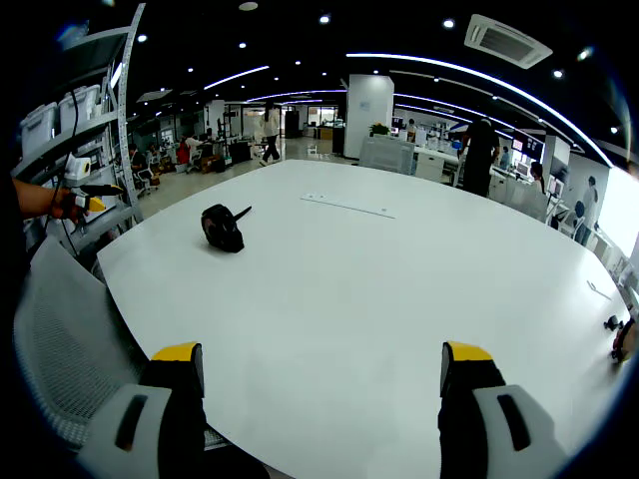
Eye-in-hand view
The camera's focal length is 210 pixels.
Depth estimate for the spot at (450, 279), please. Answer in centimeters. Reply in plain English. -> Looks like 34.4 cm.
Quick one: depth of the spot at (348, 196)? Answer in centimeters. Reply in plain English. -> The depth is 68.7 cm.
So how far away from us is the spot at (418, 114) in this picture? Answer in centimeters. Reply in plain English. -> I'd estimate 514.9 cm.
